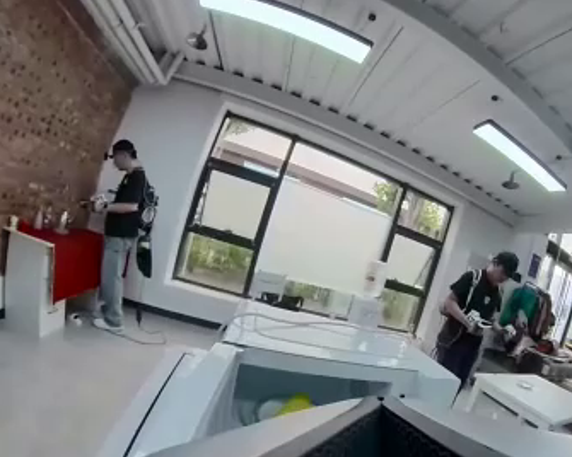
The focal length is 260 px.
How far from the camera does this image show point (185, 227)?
338.8 centimetres

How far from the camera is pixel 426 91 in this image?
2.062 meters

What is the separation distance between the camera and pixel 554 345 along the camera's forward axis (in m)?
2.339

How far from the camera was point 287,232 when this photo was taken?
3.501m

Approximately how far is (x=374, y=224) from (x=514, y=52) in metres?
2.702

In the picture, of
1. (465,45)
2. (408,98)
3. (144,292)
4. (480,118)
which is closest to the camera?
(465,45)

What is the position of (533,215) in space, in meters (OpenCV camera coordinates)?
(3.867, -0.385, 2.923)

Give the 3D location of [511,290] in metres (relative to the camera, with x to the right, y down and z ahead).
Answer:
(3.790, 0.981, 3.197)

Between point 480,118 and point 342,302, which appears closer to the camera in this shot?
point 480,118

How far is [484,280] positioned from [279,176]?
2730 millimetres

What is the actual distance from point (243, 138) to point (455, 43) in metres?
2.755

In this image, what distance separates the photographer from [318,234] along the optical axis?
11.563ft

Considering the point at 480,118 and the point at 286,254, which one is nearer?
the point at 480,118

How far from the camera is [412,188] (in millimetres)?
3590

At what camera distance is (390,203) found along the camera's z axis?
11.786 feet

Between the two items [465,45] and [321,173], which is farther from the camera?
[321,173]

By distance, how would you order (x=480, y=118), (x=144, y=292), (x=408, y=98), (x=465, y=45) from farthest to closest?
(x=144, y=292), (x=408, y=98), (x=480, y=118), (x=465, y=45)

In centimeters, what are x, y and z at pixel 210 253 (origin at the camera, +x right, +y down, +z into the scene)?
(-96.9, 30.1, 345.8)

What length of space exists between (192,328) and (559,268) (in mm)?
6680

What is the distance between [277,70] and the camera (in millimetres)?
2803

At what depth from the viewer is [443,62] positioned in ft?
5.402

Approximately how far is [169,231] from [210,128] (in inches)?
49.97

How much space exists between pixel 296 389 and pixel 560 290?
20.844 feet
